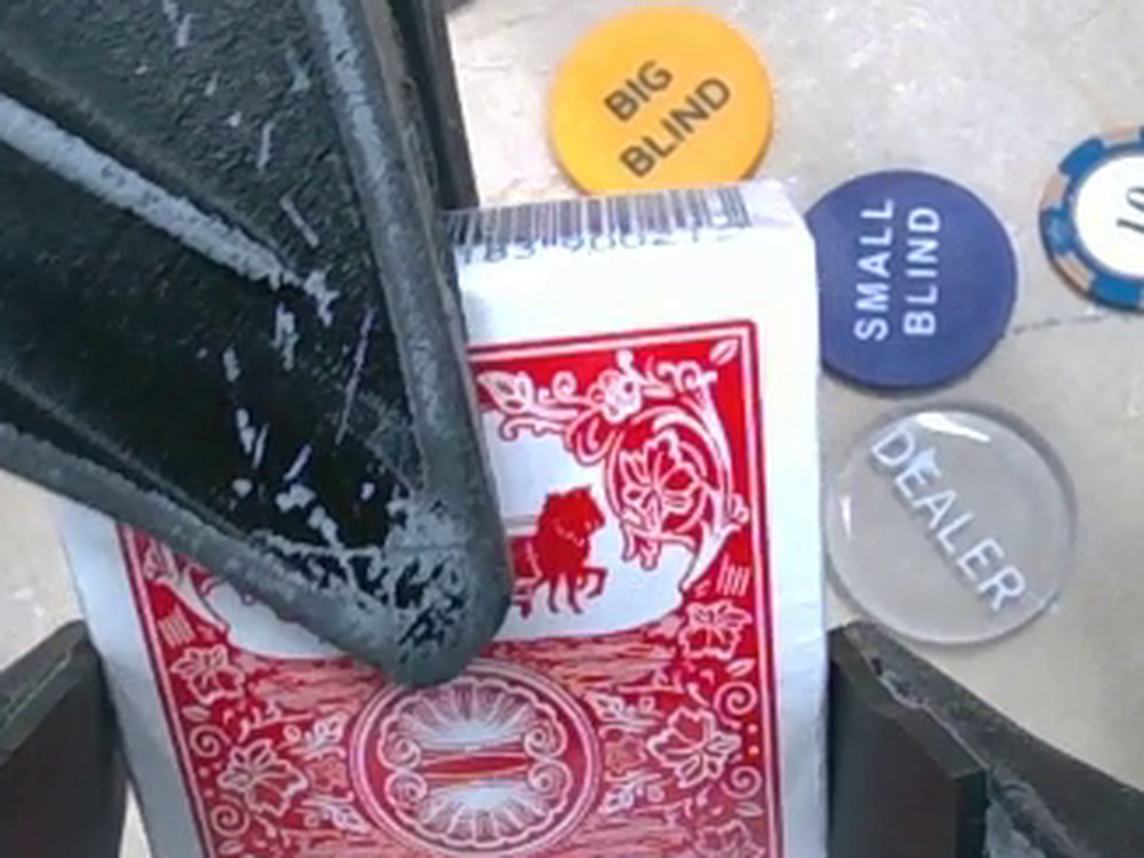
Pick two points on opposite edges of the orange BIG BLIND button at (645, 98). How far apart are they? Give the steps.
Real size: about 4.9 cm
Endpoints: (547, 108), (770, 86)
Size in the image = sqrt((770 - 547)^2 + (108 - 86)^2) = 224 px
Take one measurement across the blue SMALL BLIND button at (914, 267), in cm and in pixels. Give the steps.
Real size: about 4.8 cm
Endpoints: (906, 168), (926, 391)
Size in the image = sqrt((926 - 906)^2 + (391 - 168)^2) = 224 px
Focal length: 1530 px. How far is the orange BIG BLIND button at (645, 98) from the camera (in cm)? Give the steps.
Depth = focal length * real size / size in the image = 1530 * 4.9 / 224 = 33.5 cm
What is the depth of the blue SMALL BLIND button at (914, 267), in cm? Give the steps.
Depth = focal length * real size / size in the image = 1530 * 4.8 / 224 = 32.8 cm
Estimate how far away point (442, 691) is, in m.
0.134
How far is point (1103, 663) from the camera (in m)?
0.299
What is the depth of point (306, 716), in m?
0.136
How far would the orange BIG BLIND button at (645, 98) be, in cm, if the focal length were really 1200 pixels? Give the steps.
Depth = focal length * real size / size in the image = 1200 * 4.9 / 224 = 26.2 cm
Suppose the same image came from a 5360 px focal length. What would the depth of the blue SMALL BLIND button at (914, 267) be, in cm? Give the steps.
Depth = focal length * real size / size in the image = 5360 * 4.8 / 224 = 114.9 cm
